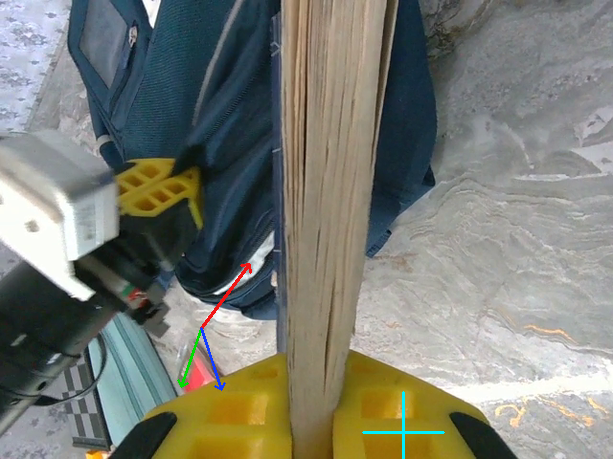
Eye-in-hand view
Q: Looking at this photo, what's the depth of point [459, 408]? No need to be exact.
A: 65 mm
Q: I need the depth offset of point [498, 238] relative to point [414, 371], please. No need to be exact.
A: -46 mm
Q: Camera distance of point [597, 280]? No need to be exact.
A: 194 mm
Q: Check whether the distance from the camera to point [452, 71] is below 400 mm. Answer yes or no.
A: yes
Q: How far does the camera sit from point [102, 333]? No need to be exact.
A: 526 mm
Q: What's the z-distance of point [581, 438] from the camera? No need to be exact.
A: 208 mm
